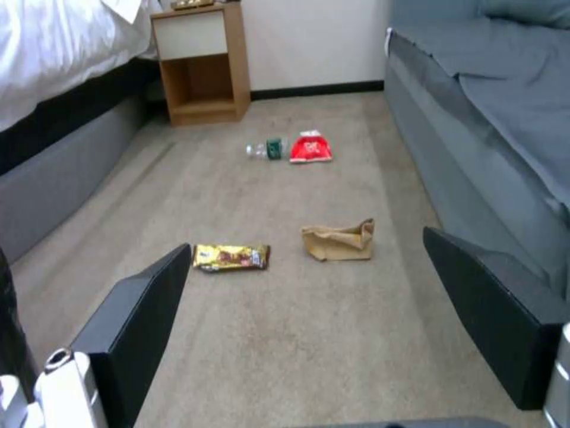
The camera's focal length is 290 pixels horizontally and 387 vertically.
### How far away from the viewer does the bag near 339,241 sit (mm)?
732

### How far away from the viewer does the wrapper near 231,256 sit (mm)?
768

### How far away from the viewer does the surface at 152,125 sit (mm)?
1703

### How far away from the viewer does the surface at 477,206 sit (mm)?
562

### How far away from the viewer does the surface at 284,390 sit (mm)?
515

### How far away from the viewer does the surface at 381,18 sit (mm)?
1609

